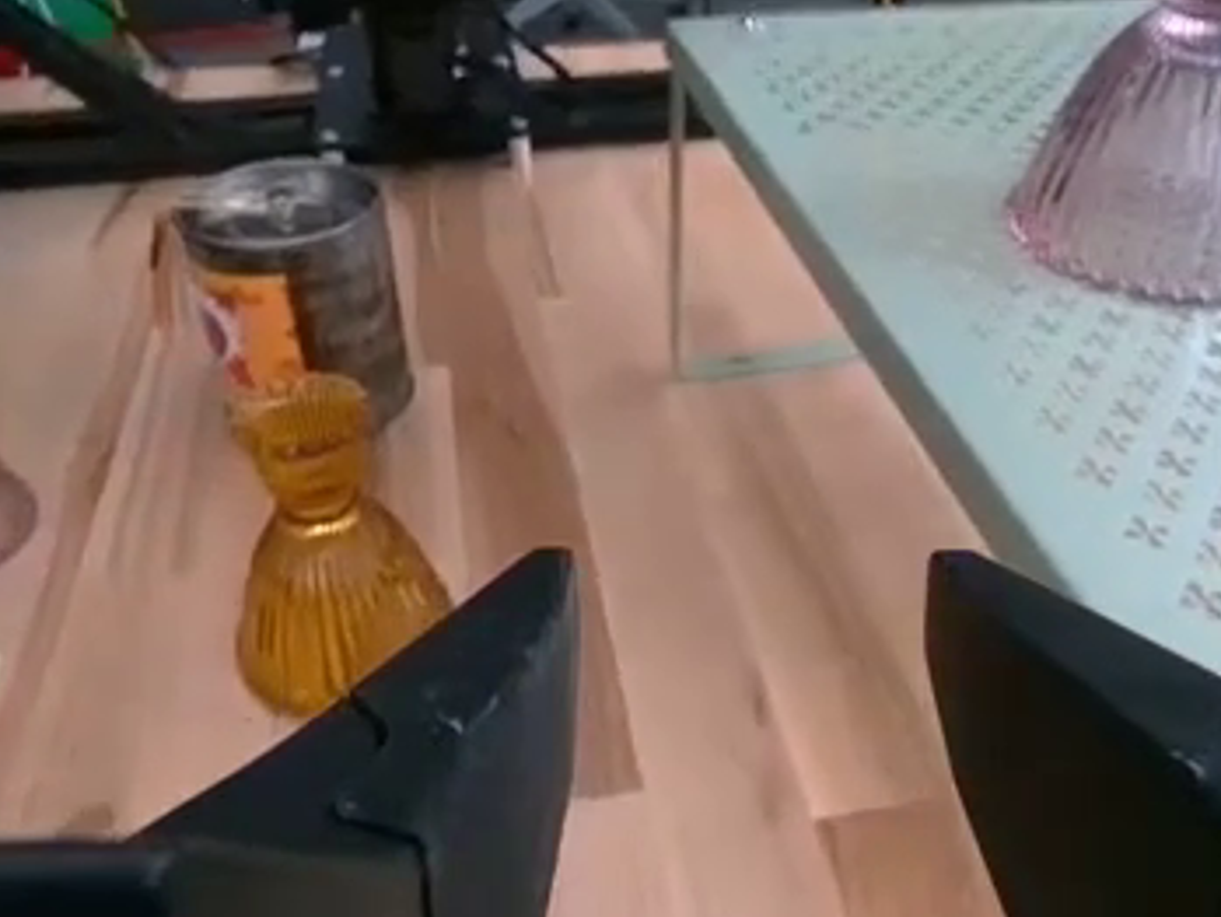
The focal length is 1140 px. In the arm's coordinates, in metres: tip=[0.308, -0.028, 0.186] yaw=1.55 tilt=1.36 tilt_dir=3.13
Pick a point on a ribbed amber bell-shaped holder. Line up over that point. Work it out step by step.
Ribbed amber bell-shaped holder: pixel (344, 586)
Spot straight below the gripper: below the image
Gap right in the image ≈ -0.111 m
Gap up in the image ≈ 0.176 m
Image right, in the arm's axes = (cos(yaw), sin(yaw)) = (cos(1.55), sin(1.55)) = (0.021, 1.000)
Image up, in the arm's axes = (-sin(yaw), cos(yaw)) = (-1.000, 0.021)
Move = gap right × image right + gap up × image up = -0.111 × (0.021, 1.000) + 0.176 × (-1.000, 0.021) = (-0.178, -0.107) m
New position = tip + move = (0.308, -0.028) + (-0.178, -0.107) = (0.130, -0.135) m
Length of the move = √((-0.178)² + (-0.107)²) = 0.208 m
Lined up before moving (within 0.02 m)? 0.208 ≥ 0.02, so no
